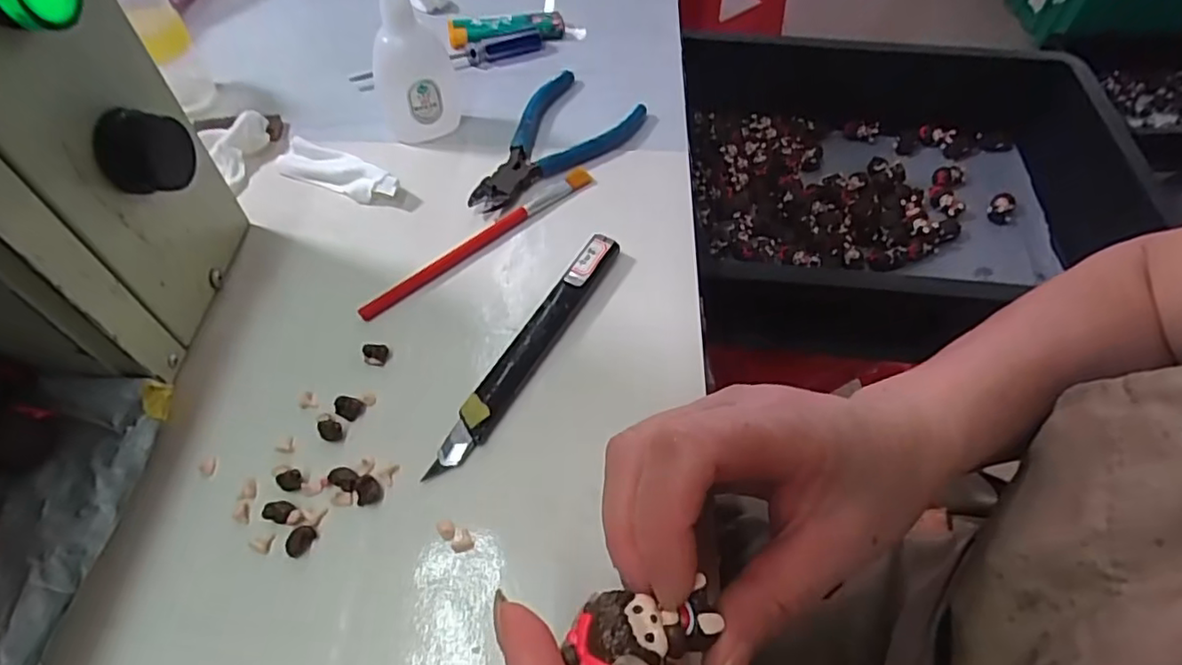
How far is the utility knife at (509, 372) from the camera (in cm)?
27.8
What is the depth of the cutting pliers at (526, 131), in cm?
35.4
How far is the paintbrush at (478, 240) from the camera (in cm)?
31.9
